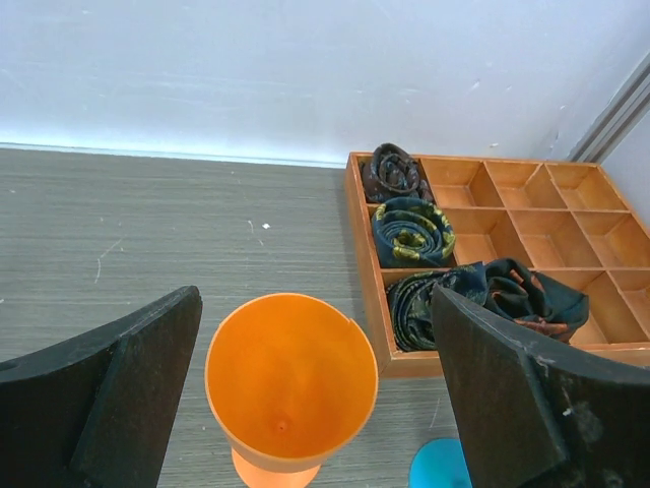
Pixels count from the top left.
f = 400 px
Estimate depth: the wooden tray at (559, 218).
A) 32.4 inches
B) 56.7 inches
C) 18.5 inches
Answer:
C) 18.5 inches
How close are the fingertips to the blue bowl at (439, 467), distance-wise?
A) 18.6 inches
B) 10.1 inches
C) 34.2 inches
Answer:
B) 10.1 inches
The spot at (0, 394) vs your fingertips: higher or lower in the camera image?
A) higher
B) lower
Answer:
B) lower
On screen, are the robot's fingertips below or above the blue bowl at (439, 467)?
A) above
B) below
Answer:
A) above
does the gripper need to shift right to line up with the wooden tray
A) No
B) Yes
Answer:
B) Yes
